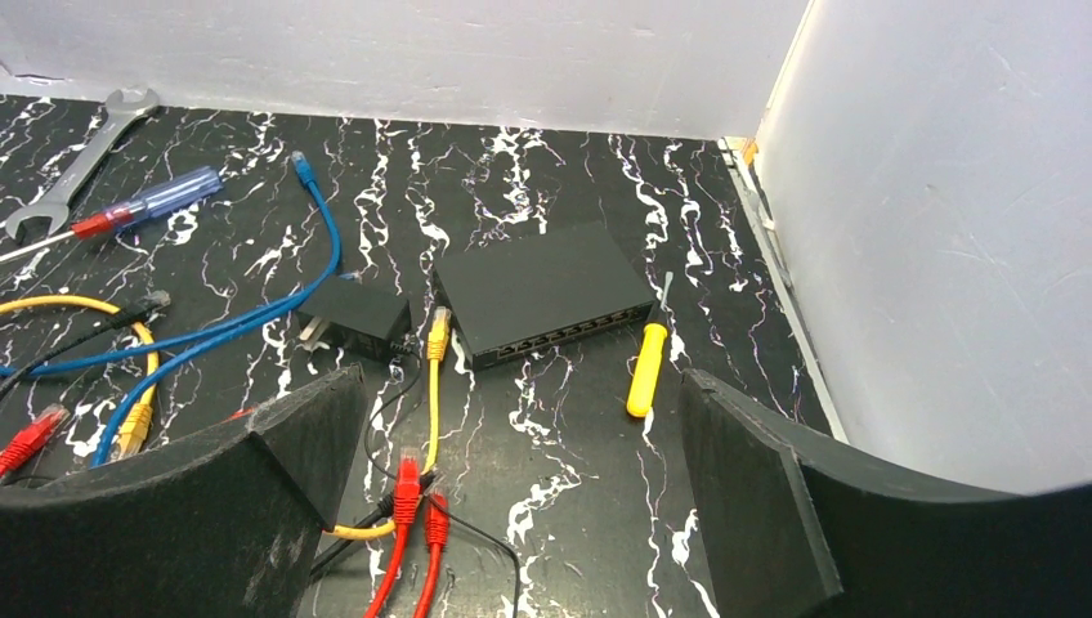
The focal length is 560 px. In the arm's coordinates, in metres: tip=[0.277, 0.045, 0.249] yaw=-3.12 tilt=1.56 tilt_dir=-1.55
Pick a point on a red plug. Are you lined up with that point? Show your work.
Red plug: at (28, 443)
Going straight down, the gripper lands at: (495, 596)
Offset right in the image: about -0.296 m
Offset up in the image: about 0.082 m
Image right, in the arm's axes = (cos(yaw), sin(yaw)) = (cos(-3.12), sin(-3.12)) = (-1.000, -0.022)
Image up, in the arm's axes = (-sin(yaw), cos(yaw)) = (0.022, -1.000)
Move = offset right * image right + offset up * image up = -0.296 * (-1.000, -0.022) + 0.082 * (0.022, -1.000) = (0.298, -0.075) m
Target = tip + move = (0.277, 0.045) + (0.298, -0.075) = (0.575, -0.030) m
Length of the move = sqrt(0.298^2 + (-0.075)^2) = 0.307 m
Lined up (within 0.02 m)? 0.307 >= 0.02, so no
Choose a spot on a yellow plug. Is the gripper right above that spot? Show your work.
Yellow plug: at (442, 318)
Going straight down, the gripper lands at: (495, 596)
Offset right in the image: about -0.050 m
Offset up in the image: about 0.193 m
Image right, in the arm's axes = (cos(yaw), sin(yaw)) = (cos(-3.12), sin(-3.12)) = (-1.000, -0.022)
Image up, in the arm's axes = (-sin(yaw), cos(yaw)) = (0.022, -1.000)
Move = offset right * image right + offset up * image up = -0.050 * (-1.000, -0.022) + 0.193 * (0.022, -1.000) = (0.054, -0.192) m
Target = tip + move = (0.277, 0.045) + (0.054, -0.192) = (0.331, -0.147) m
Length of the move = sqrt(0.054^2 + (-0.192)^2) = 0.199 m
Lined up (within 0.02 m)? 0.199 >= 0.02, so no
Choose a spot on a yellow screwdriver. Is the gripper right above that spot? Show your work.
Yellow screwdriver: at (647, 374)
Going straight down, the gripper lands at: (495, 596)
Offset right in the image: about 0.108 m
Offset up in the image: about 0.153 m
Image right, in the arm's axes = (cos(yaw), sin(yaw)) = (cos(-3.12), sin(-3.12)) = (-1.000, -0.022)
Image up, in the arm's axes = (-sin(yaw), cos(yaw)) = (0.022, -1.000)
Move = offset right * image right + offset up * image up = 0.108 * (-1.000, -0.022) + 0.153 * (0.022, -1.000) = (-0.105, -0.155) m
Target = tip + move = (0.277, 0.045) + (-0.105, -0.155) = (0.172, -0.110) m
Length of the move = sqrt((-0.105)^2 + (-0.155)^2) = 0.187 m
Lined up (within 0.02 m)? 0.187 >= 0.02, so no
